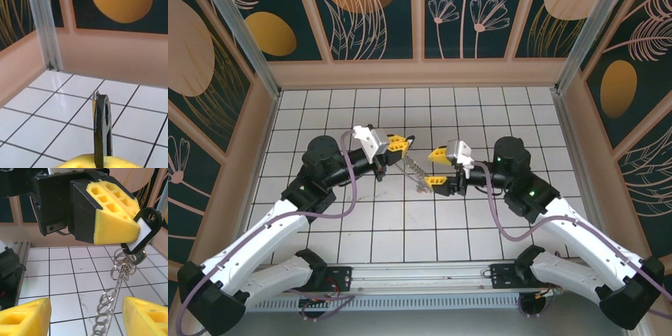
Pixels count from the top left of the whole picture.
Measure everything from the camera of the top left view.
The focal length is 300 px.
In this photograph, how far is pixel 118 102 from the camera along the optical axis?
0.726 metres

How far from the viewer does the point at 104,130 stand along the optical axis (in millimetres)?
90

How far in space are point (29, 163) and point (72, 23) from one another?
44.7cm

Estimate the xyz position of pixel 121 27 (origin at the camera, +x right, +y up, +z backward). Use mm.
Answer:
(103, 154, -813)

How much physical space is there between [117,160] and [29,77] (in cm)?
83.8

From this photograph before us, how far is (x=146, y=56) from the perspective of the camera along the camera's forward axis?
818 millimetres

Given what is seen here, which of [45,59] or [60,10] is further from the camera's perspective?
[45,59]

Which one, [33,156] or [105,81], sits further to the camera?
[105,81]

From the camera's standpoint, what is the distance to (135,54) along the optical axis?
83.1cm

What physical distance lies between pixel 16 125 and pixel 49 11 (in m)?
0.364

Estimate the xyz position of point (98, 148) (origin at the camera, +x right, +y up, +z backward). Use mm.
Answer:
(4, -18, -86)

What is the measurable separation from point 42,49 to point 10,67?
147 mm

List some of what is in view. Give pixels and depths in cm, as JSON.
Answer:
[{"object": "black tag", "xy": [101, 137], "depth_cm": 8.7}]

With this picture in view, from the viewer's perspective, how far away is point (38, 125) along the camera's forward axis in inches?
27.42

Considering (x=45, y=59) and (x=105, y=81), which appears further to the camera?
(x=45, y=59)

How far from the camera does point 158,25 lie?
2.480 feet

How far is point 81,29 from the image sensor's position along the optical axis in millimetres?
880

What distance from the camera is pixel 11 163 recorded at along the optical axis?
0.605 m
